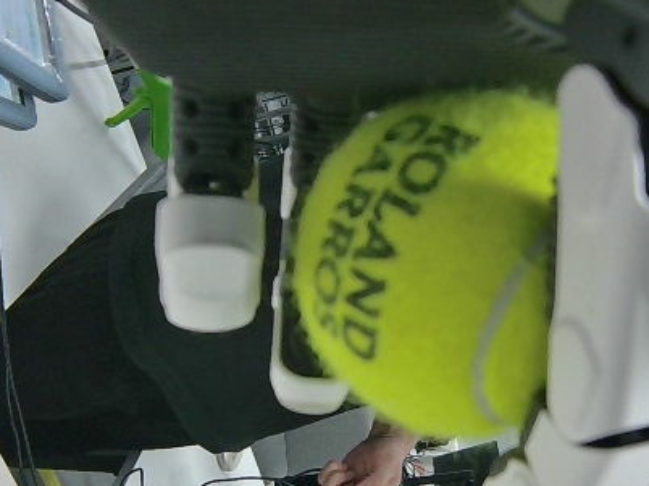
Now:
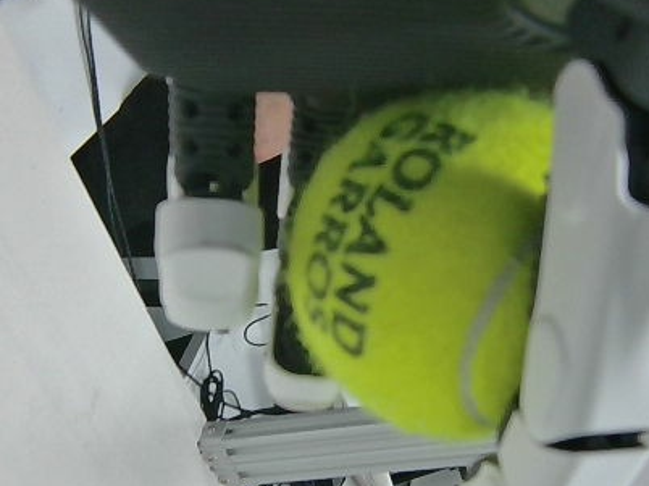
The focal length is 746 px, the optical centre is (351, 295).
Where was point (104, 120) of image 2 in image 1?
[7, 303]
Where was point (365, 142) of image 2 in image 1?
moved
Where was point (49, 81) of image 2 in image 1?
out of view
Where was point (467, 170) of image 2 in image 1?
moved
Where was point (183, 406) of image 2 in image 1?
out of view
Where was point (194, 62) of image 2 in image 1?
on the gripper
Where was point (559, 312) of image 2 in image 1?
moved
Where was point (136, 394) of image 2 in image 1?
out of view
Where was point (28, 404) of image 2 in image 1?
out of view
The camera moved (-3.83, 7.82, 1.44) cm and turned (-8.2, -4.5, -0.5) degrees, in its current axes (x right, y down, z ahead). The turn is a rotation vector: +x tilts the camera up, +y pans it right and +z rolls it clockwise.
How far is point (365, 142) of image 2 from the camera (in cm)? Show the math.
Same point in image 1: it moved, so can't triangulate
Estimated depth: about 10.6 cm
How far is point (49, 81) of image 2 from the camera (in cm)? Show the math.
Same point in image 1: out of view, so can't triangulate
Estimated depth: about 70.0 cm
